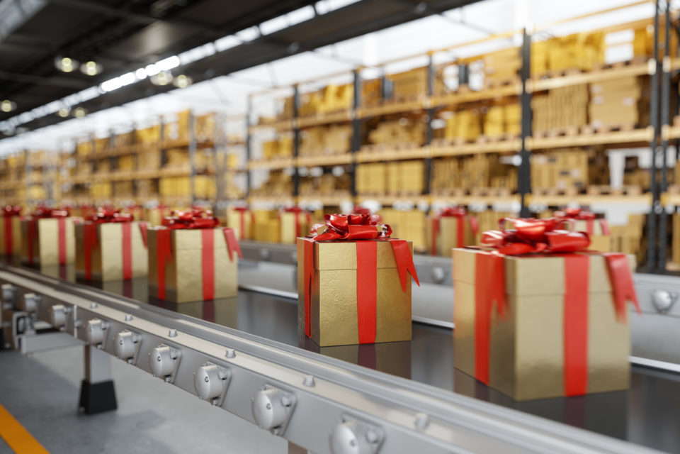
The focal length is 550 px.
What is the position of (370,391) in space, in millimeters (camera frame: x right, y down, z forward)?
(47, 257, 855)

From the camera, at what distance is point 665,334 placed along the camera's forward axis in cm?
132

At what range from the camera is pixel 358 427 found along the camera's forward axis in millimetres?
790

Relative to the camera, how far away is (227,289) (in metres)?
1.70

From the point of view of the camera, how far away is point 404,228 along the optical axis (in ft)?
19.3

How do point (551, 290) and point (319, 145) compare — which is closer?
point (551, 290)

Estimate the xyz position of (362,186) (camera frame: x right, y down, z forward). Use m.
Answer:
(0.28, -0.51, 6.84)

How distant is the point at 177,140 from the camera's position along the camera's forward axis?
1075 centimetres

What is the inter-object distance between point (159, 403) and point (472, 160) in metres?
4.07

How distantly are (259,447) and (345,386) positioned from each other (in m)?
1.86

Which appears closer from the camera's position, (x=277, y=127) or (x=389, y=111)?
(x=389, y=111)

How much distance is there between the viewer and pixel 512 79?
17.6 feet

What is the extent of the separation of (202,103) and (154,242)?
16556 mm

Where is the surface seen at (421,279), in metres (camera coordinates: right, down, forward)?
(0.40, 0.25, 2.64)

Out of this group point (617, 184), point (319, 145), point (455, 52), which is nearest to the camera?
point (319, 145)

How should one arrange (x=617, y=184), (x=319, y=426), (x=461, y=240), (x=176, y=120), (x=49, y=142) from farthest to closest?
(x=49, y=142)
(x=176, y=120)
(x=617, y=184)
(x=461, y=240)
(x=319, y=426)

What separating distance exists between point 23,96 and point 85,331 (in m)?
16.6

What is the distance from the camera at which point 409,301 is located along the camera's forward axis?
112 centimetres

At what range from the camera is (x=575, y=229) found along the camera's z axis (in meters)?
2.53

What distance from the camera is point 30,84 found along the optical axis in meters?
14.2

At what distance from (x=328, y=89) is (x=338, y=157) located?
1.03 metres

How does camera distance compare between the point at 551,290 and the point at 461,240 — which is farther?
the point at 461,240

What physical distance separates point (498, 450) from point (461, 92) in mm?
5582
